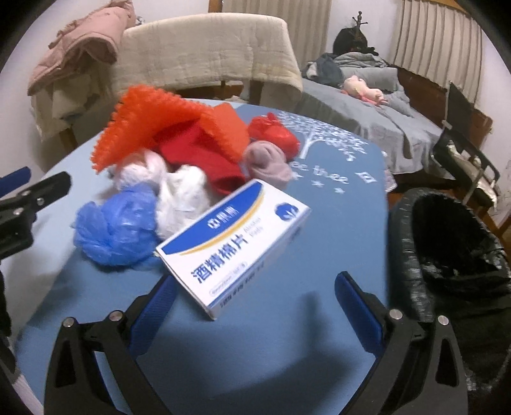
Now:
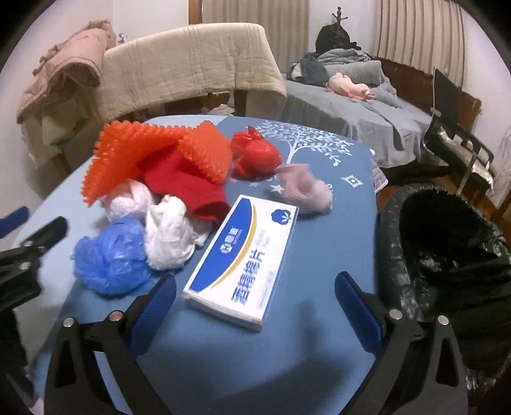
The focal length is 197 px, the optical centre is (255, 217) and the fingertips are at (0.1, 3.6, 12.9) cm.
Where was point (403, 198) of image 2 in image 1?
[414, 198]
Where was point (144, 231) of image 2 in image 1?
[157, 199]
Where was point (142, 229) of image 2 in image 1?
[154, 197]
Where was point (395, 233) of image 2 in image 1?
[407, 229]
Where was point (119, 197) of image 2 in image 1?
[132, 164]
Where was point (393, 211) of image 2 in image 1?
[405, 209]
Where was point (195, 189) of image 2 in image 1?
[214, 162]
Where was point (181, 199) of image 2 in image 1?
[201, 169]
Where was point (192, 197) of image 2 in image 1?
[211, 168]
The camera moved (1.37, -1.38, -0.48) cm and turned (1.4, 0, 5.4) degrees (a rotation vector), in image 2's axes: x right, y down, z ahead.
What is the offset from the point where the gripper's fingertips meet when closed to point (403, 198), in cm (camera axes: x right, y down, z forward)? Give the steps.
In image 1: (414, 198)
Lens distortion: too large to triangulate
Depth ~ 19.9 cm
Right of the camera ~ 18.9 cm
Down from the camera ~ -2.5 cm
Offset = (right, down, depth) - fingertips = (18.9, -2.5, 19.9) - (0.1, 3.6, 12.9) = (18.8, -6.1, 7.0) cm
Would closing now pinch that exact spot? no
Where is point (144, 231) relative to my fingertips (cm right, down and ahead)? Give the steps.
In image 1: (157, 199)
Lens distortion: too large to triangulate
Depth ~ 14.0 cm
Right of the camera ~ -8.9 cm
Down from the camera ~ 1.1 cm
Offset = (right, down, depth) - fingertips = (-8.9, 1.1, 14.0) - (0.1, 3.6, 12.9) = (-9.0, -2.5, 1.1) cm
Would closing now pinch that exact spot? no
